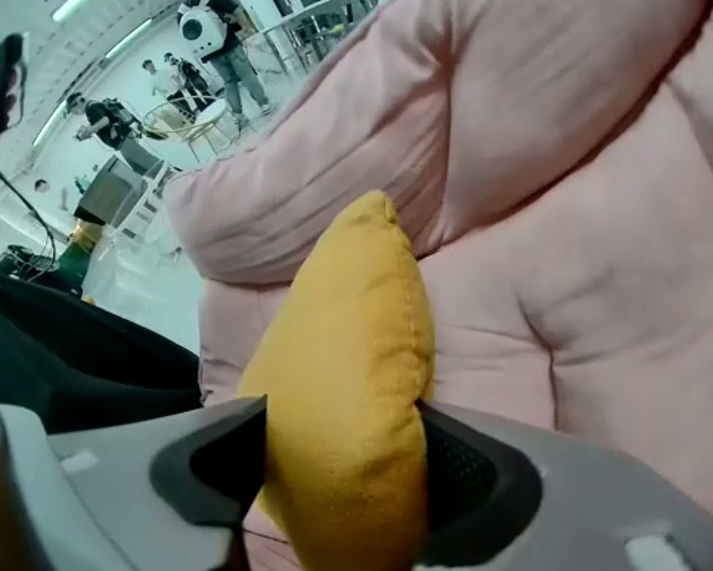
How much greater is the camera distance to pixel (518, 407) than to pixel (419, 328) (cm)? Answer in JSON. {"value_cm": 4}
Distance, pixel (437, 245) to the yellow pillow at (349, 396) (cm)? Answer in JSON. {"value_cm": 18}
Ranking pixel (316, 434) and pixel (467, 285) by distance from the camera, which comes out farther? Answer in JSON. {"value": "pixel (467, 285)"}
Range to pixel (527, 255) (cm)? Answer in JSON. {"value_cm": 15}
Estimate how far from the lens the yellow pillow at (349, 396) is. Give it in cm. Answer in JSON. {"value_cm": 8}
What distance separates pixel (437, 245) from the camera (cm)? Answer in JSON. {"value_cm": 22}
